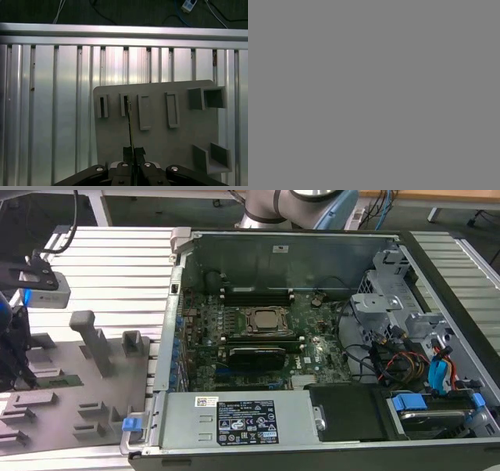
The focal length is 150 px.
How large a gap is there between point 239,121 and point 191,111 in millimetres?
93

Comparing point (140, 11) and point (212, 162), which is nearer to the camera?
point (212, 162)

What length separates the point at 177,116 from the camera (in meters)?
0.25

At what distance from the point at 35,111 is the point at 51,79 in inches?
2.36

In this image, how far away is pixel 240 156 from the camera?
267 millimetres

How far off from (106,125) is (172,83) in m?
0.13

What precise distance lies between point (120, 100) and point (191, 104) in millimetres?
118

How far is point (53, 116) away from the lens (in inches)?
10.22

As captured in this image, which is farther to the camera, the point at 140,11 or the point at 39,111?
the point at 140,11

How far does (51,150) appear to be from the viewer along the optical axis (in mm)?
256

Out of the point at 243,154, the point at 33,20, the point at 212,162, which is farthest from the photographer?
the point at 33,20

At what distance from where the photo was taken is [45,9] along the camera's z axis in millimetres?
1107

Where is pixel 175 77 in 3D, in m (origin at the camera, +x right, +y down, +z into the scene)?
(0.091, -0.031, 0.268)

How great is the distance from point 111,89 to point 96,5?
109.2 cm

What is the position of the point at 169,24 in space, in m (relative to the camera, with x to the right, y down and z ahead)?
(0.344, -0.526, 1.136)

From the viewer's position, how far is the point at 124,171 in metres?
0.10

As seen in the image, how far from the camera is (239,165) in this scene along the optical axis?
0.27 meters

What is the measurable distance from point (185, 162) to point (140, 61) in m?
0.19

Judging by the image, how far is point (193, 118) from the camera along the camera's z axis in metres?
0.26

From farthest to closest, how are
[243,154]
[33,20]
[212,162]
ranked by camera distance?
[33,20] > [243,154] > [212,162]

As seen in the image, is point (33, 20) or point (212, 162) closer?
point (212, 162)

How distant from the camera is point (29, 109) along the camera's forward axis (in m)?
0.26

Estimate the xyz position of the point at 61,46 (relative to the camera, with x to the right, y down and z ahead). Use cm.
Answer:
(-10.6, -8.4, 26.3)
